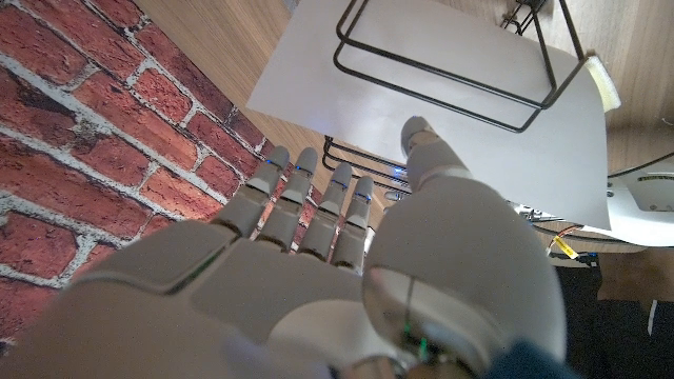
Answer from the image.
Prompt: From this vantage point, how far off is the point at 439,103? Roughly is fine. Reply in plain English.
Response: Somewhere near 17 cm.

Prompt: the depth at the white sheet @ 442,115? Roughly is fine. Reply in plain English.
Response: Roughly 18 cm from the viewpoint.

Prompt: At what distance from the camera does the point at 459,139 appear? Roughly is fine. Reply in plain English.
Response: About 18 cm from the camera.

